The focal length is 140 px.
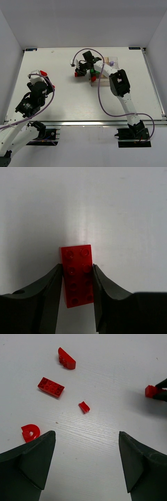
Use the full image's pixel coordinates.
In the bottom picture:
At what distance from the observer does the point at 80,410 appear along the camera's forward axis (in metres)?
0.38

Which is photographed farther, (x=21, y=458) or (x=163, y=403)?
(x=163, y=403)

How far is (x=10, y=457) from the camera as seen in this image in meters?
0.08

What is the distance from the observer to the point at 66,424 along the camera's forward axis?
363mm

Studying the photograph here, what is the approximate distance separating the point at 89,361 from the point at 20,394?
22.5cm

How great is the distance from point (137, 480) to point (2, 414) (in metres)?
0.36

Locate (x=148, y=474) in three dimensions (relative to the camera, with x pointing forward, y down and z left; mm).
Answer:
(69, 30, -34)

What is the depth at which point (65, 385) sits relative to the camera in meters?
0.39

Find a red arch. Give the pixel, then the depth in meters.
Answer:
(30, 432), 0.341 meters

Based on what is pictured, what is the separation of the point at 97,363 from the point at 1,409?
0.30m

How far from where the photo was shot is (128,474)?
106 mm

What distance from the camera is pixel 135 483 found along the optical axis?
8.8 centimetres

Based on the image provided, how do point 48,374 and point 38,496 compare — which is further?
point 48,374

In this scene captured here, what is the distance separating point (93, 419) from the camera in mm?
376

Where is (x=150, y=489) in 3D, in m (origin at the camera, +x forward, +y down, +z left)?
(0.068, 0.037, -0.035)

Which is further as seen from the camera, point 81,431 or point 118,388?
point 118,388

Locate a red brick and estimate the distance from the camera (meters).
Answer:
(51,387), 0.366 meters

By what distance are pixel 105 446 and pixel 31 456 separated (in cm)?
28.7

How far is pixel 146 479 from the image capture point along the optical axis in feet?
0.23
